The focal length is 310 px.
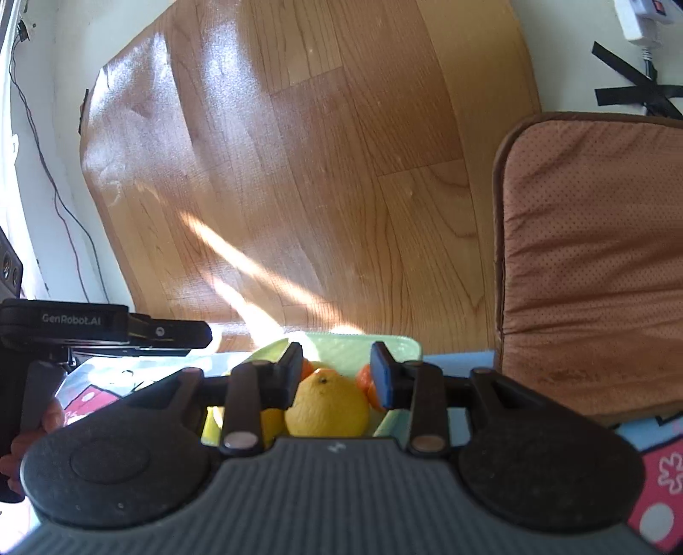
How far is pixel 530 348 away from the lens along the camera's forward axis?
271 millimetres

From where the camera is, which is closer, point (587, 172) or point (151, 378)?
point (587, 172)

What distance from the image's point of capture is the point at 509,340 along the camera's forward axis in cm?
30.3

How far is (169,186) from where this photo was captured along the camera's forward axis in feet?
1.432

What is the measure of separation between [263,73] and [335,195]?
6.61 inches

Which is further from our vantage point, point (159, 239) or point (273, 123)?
point (159, 239)

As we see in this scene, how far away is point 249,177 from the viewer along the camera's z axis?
0.368 m

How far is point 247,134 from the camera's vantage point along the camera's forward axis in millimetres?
344

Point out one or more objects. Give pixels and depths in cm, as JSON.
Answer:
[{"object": "yellow fruit", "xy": [326, 406], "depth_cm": 21.3}, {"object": "green tray", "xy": [401, 346], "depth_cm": 27.5}, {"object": "brown cushion", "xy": [593, 256], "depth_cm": 24.7}]

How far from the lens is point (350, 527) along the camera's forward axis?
0.112ft

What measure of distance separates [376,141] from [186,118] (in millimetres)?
273

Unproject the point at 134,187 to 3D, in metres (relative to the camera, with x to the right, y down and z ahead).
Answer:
(-0.351, -0.151, 0.466)

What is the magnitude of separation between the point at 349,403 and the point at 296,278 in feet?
0.737

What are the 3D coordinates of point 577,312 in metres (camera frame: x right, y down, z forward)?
(0.264, 0.042, 0.269)

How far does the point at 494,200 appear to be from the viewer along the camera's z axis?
0.277 metres

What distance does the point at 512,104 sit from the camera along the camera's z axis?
0.756ft

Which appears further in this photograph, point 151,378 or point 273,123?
point 151,378

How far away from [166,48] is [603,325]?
668 mm
